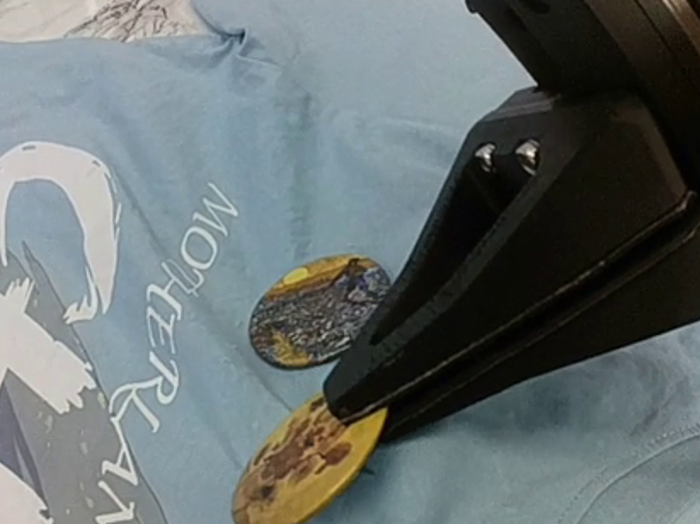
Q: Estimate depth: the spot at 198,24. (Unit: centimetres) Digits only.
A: 27.5
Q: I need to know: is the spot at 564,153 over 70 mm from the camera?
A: Yes.
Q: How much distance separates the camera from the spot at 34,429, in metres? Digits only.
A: 0.161
